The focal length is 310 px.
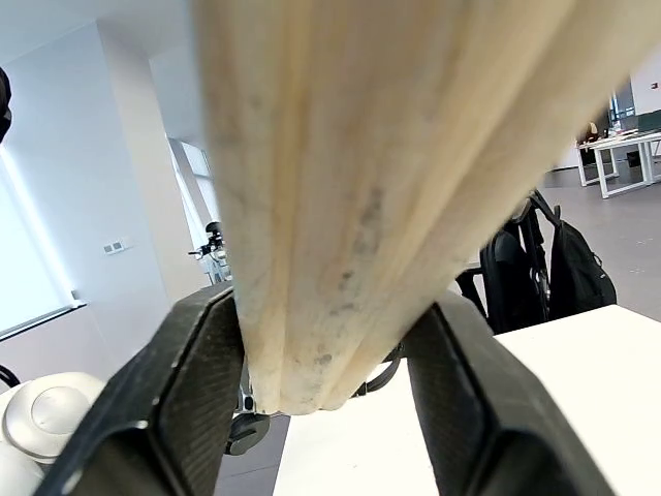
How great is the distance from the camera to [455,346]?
0.060 meters

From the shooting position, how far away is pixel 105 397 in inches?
2.14

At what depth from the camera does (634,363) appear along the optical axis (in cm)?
48.7

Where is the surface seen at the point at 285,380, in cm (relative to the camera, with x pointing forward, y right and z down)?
(9.7, -1.3, 3.5)

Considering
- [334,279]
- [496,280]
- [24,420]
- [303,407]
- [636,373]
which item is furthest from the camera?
[496,280]

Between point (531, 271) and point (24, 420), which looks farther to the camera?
point (531, 271)

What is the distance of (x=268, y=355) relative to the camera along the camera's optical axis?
0.083 m

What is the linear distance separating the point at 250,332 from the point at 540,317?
3.352ft

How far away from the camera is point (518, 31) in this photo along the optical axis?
1.39 inches

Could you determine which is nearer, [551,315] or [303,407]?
[303,407]

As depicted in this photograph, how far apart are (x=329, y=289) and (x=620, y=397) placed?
586 millimetres

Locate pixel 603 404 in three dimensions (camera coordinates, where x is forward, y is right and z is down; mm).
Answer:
(437, 388, 192)

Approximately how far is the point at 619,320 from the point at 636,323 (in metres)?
0.029

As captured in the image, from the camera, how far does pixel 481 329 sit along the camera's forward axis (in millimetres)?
63

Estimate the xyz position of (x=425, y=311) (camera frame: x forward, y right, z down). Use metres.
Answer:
(0.071, 0.022, 0.010)

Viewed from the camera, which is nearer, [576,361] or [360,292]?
[360,292]

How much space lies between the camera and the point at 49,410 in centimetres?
24.3

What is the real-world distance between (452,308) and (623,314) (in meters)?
0.782

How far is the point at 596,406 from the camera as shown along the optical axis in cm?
43.7

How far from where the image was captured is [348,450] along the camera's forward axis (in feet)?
1.674

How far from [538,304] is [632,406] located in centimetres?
49.8

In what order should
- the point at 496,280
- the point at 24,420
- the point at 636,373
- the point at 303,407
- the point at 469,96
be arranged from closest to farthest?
the point at 469,96, the point at 303,407, the point at 24,420, the point at 636,373, the point at 496,280
